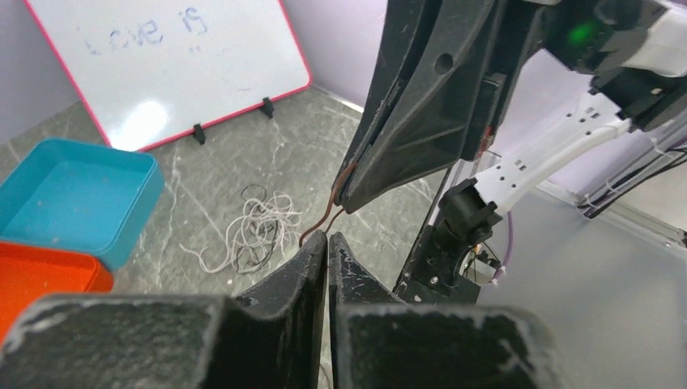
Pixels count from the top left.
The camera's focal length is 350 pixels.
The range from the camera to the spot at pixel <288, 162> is 0.684m.
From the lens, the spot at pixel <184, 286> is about 0.511m away.
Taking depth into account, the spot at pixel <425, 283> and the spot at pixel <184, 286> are 0.376m apart.
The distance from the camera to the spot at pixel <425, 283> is 0.577m.
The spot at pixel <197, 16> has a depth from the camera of 0.655m.
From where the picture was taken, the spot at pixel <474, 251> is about 0.614m away.
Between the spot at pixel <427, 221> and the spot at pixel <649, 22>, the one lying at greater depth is the spot at pixel <427, 221>.
